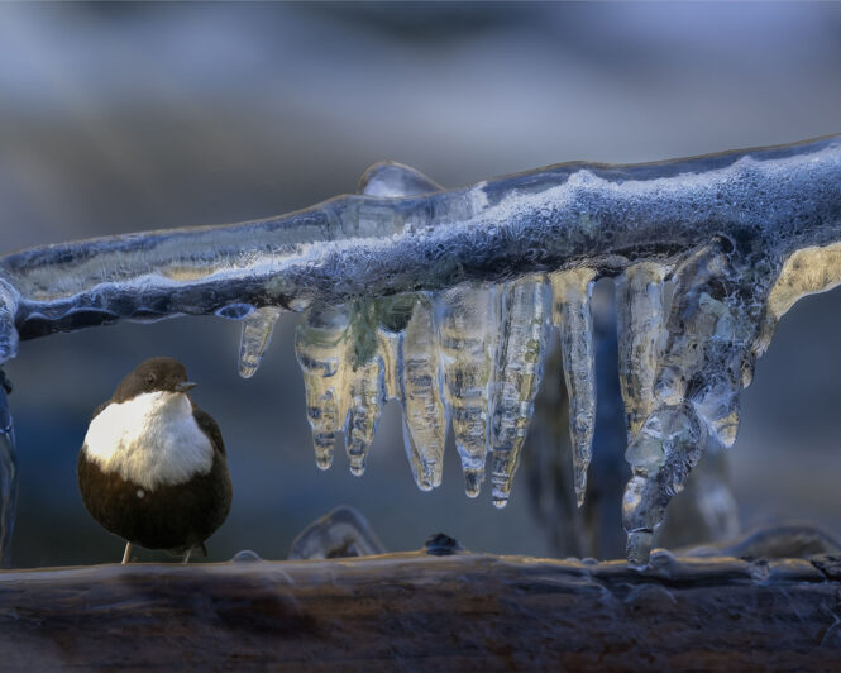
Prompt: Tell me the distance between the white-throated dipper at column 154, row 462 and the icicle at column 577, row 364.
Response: 0.321 m

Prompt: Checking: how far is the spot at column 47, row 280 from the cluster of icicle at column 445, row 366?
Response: 0.242 m

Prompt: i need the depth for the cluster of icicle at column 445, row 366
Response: 0.797 m

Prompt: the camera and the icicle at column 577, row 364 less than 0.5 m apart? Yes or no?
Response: no

